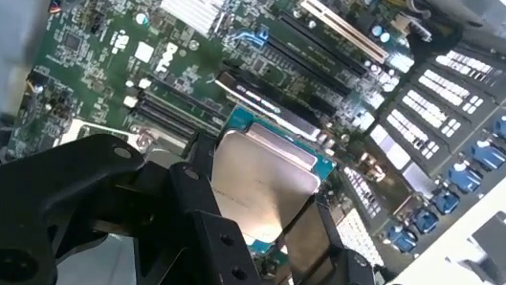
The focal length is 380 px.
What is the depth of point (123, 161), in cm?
10.1
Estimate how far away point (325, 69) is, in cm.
33.0
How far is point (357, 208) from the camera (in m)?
0.348
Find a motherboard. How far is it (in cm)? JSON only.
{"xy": [153, 51], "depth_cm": 31.6}
